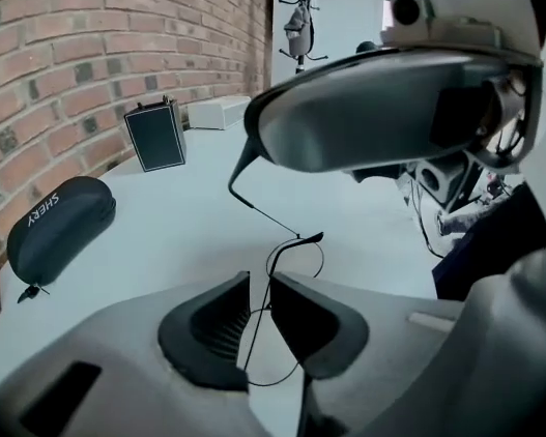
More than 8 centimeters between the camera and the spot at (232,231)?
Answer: yes
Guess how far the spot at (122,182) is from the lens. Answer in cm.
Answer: 21.6 centimeters
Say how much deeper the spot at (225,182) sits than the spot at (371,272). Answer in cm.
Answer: 8.5 centimeters
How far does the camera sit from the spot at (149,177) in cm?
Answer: 23.2 centimeters
